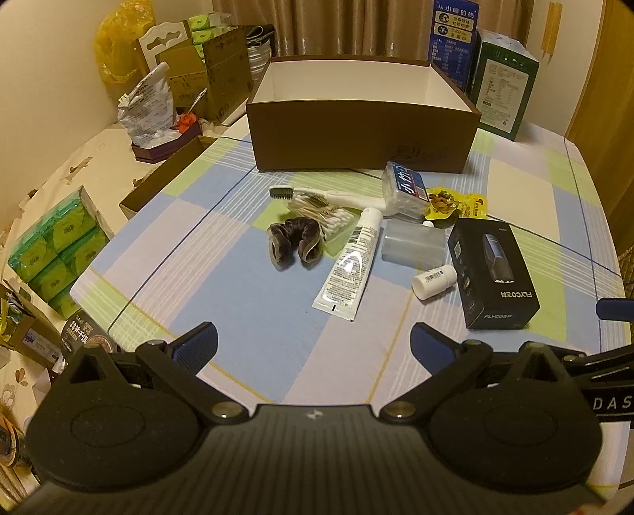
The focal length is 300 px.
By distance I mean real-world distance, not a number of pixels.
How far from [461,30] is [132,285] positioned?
27.08 inches

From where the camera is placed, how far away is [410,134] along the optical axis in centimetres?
37.8

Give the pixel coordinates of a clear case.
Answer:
(411, 243)

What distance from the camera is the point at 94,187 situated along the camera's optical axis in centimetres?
89.9

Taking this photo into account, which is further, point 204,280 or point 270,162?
point 270,162

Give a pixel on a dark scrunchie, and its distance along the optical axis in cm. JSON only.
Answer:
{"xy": [293, 243], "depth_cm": 33.5}

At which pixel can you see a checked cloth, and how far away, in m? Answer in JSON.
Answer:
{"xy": [222, 245], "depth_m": 0.352}

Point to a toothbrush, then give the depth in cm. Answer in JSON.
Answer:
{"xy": [350, 200], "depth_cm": 36.0}

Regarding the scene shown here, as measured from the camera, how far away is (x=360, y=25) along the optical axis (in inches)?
45.53

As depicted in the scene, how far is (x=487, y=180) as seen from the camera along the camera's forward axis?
0.421m

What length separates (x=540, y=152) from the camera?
48.3 cm

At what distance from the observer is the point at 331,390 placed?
24.4cm

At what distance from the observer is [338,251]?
34.3 cm

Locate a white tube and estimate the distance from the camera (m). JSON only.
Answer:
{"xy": [351, 266], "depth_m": 0.313}

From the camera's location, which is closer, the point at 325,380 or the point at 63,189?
the point at 325,380

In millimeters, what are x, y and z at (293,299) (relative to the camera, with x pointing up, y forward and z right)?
(-48, 304, -21)

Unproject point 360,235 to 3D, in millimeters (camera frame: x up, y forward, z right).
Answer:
(20, 327, 51)

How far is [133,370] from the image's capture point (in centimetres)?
7.8

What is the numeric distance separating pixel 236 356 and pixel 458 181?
0.400 m

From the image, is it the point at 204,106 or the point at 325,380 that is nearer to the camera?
the point at 325,380

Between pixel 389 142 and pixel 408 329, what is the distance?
0.853 feet

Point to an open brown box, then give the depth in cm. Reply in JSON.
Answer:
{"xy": [359, 134], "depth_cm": 38.3}

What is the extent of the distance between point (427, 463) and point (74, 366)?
9.8cm
